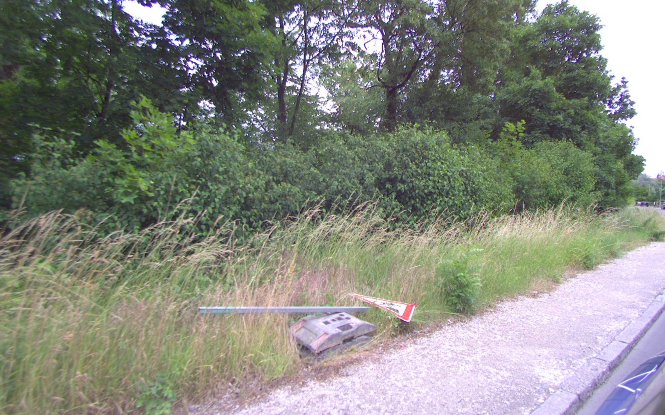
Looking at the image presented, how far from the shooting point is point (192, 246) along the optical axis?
3837 mm

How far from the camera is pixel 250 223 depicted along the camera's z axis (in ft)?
15.4

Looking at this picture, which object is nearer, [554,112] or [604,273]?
[604,273]

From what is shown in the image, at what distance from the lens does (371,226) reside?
247 inches

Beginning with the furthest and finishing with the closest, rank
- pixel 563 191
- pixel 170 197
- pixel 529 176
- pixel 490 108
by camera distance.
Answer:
1. pixel 490 108
2. pixel 563 191
3. pixel 529 176
4. pixel 170 197

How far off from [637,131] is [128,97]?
3828 cm

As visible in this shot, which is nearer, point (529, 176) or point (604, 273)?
point (604, 273)

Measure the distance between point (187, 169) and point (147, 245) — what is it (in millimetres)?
1017

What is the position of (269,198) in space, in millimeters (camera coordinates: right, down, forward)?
(-854, -115, 5148)

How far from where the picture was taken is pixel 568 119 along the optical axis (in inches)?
673

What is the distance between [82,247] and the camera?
4.02 meters

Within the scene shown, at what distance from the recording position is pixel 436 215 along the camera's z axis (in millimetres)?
7190

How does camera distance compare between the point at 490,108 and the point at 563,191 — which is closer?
the point at 563,191

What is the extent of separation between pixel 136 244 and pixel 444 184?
17.7 feet

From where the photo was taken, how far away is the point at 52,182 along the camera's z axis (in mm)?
3943

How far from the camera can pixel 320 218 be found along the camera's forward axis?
20.3 feet

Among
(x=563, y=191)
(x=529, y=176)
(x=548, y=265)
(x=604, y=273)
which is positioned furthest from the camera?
(x=563, y=191)

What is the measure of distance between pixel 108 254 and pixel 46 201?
779 millimetres

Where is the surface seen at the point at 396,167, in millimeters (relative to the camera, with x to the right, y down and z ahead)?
(1130, -681, 6762)

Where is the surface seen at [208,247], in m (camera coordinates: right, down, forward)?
(-1.39, 0.43, 4.26)

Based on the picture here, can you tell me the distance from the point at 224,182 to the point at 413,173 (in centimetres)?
366

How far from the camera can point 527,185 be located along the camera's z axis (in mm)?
11301

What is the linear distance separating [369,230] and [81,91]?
22.5 ft
